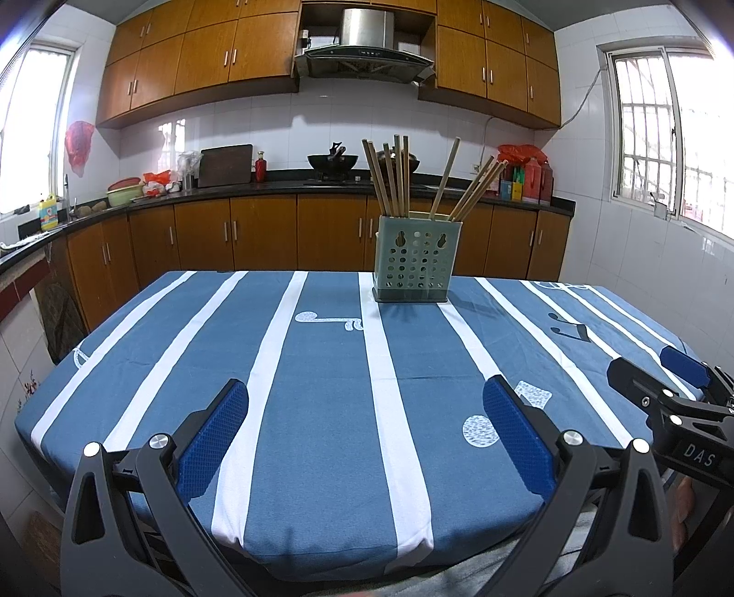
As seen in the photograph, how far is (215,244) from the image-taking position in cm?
144.1

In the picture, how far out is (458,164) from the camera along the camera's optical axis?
1964 millimetres

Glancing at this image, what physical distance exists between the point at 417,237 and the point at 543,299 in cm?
34.1

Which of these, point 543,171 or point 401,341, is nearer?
point 401,341

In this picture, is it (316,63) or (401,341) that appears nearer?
(401,341)

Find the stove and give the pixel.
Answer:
[332,179]

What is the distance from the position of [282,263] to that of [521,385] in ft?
4.780

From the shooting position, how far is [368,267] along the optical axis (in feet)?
5.369

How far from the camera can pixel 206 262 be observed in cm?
147.3

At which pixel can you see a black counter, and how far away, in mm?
[257, 188], 1411 mm

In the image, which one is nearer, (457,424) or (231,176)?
(457,424)

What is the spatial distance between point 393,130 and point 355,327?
1917 mm

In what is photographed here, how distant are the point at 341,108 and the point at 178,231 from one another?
54.30 inches

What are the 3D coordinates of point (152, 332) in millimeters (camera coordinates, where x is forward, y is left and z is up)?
(327, 312, -50)

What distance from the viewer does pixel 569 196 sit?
1.654 metres

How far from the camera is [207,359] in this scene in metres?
0.297

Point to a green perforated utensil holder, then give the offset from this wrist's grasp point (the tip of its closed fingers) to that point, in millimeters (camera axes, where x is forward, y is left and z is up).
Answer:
[415, 261], offset (317, -79, 93)

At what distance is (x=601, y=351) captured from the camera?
13.49 inches

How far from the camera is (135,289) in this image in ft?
4.594

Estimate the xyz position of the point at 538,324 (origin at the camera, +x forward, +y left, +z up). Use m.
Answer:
(0.427, -0.300, -0.045)
